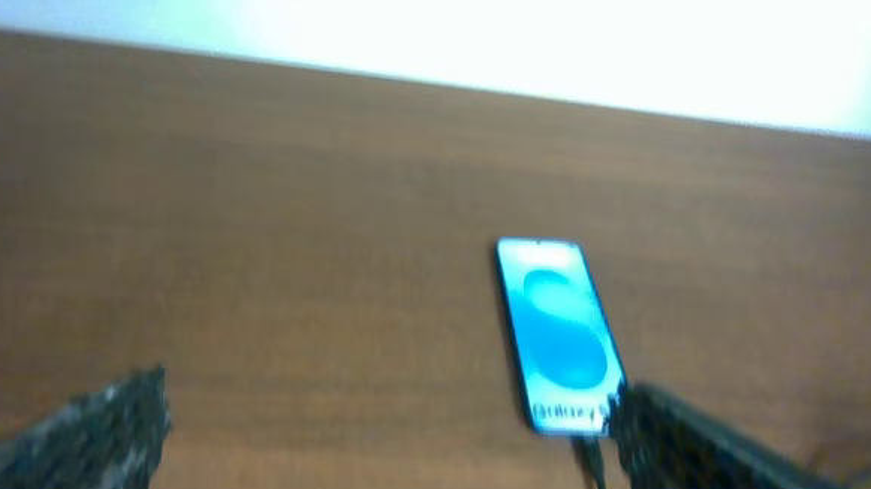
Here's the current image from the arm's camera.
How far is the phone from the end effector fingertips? Something like 26.9 cm.
